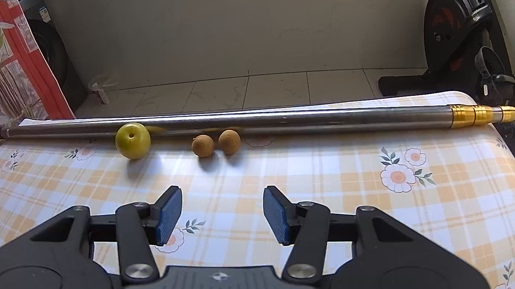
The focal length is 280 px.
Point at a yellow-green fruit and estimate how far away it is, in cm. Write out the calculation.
Location: (132, 140)
Endpoints: (133, 122), (133, 160)
Apparent size = 160 - 122 = 38 px
True size ~ 4.8 cm
Depth = focal length * true size / apparent size = 280 * 4.8 / 38 = 35.4 cm
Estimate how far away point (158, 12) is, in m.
1.288
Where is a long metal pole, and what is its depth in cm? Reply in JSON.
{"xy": [222, 120], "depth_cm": 34.1}
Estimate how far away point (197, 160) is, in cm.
33.2
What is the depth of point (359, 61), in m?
1.225
